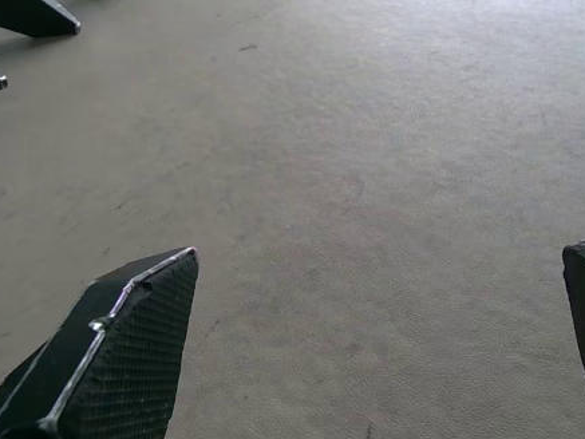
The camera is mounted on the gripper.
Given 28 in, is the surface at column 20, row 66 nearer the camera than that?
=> yes
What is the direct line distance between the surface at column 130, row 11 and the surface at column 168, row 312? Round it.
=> around 12 in
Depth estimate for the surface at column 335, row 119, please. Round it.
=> around 8 in
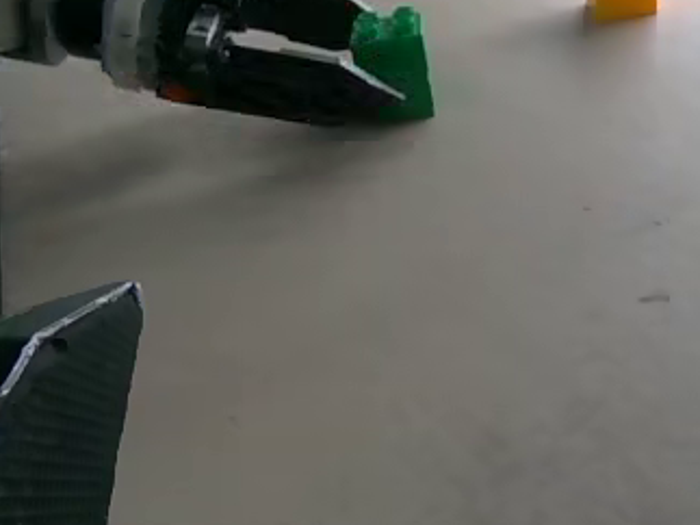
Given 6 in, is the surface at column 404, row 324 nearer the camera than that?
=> no
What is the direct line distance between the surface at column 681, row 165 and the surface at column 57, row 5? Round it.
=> around 10 in
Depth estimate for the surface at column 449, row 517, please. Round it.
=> around 8 in
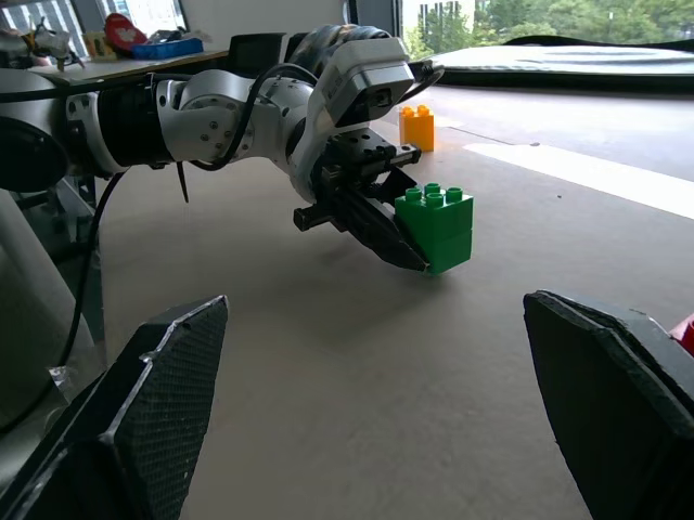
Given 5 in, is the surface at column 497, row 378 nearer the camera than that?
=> no
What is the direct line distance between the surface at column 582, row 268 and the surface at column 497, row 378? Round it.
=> around 4 in
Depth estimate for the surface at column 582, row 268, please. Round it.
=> around 10 in
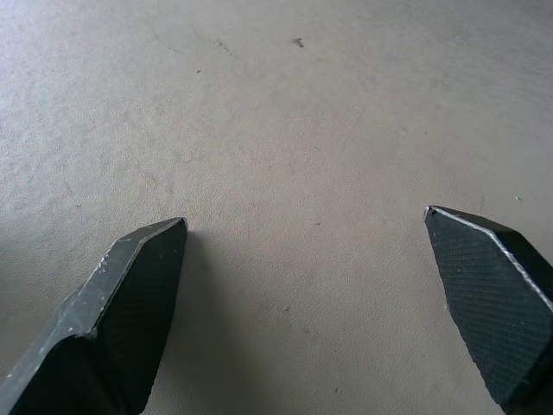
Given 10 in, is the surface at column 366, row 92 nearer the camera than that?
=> yes
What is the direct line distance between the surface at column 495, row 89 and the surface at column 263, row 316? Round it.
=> around 6 in
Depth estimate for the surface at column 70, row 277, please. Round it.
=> around 4 in
